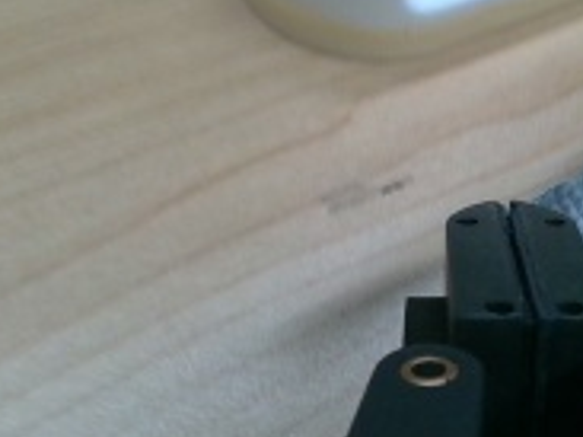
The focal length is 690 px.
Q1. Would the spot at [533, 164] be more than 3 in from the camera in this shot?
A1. Yes

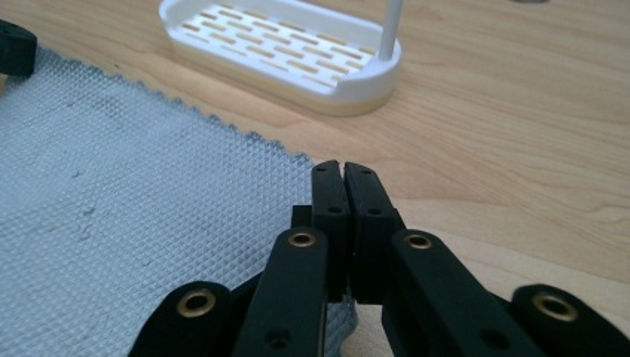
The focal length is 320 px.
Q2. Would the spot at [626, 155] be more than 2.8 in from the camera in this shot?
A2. Yes

